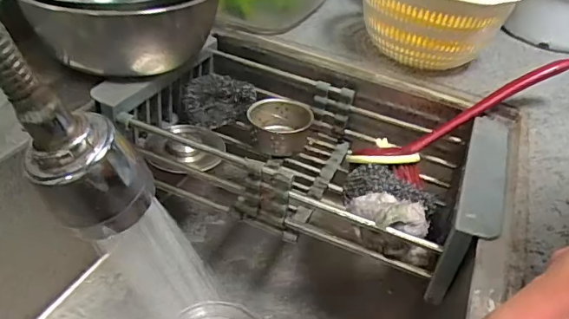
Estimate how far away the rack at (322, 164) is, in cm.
51.6
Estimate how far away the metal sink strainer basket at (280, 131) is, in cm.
56.3
